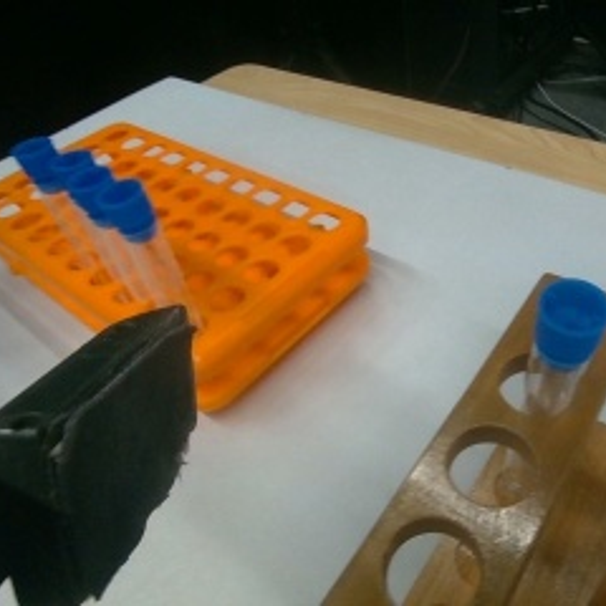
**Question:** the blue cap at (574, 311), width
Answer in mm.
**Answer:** 14 mm, roughly.

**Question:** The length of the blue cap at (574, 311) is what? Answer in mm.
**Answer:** It measures roughly 20 mm.

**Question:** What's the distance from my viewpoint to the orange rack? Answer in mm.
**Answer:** Its depth is about 278 mm.

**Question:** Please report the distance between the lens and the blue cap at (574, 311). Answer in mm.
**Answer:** It's 123 mm away.

